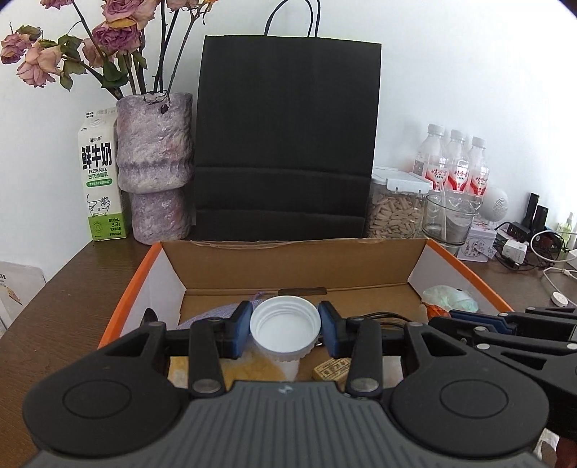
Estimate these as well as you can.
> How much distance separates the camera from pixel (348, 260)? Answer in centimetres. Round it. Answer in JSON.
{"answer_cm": 31}
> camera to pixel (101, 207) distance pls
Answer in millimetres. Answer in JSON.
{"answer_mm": 384}
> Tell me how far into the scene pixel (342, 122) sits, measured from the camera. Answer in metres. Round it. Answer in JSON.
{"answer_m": 0.34}
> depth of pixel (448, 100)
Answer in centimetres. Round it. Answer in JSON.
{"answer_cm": 42}
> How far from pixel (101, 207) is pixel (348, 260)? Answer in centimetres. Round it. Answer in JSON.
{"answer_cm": 41}
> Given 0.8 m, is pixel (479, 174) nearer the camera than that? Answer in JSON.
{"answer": true}
